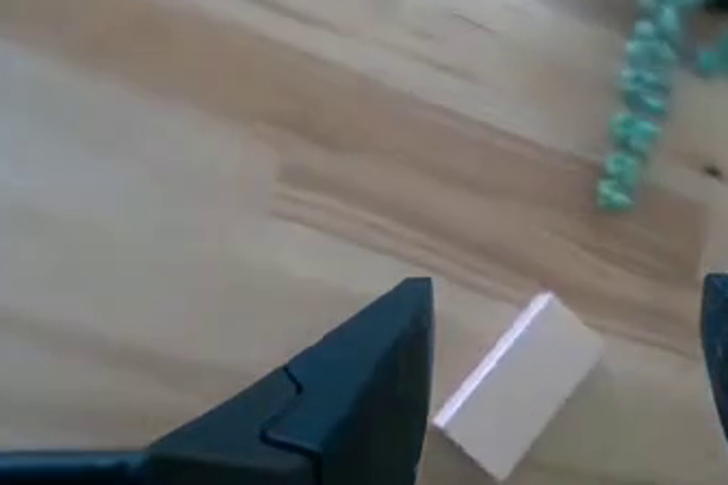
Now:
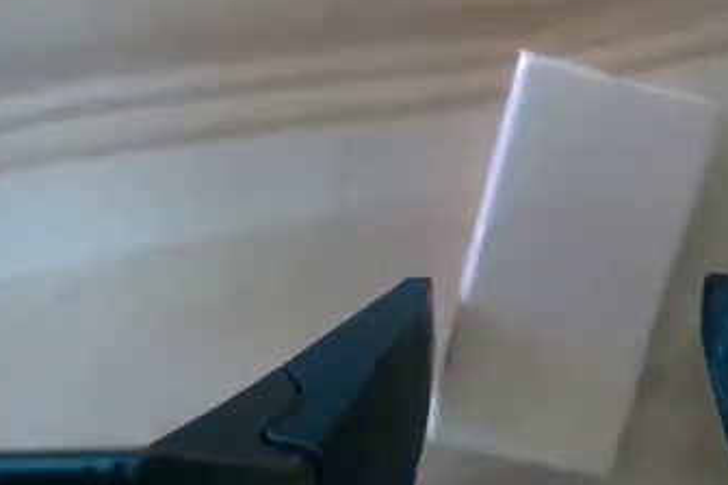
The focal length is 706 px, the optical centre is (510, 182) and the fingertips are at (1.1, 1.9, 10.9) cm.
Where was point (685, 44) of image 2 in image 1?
[600, 322]
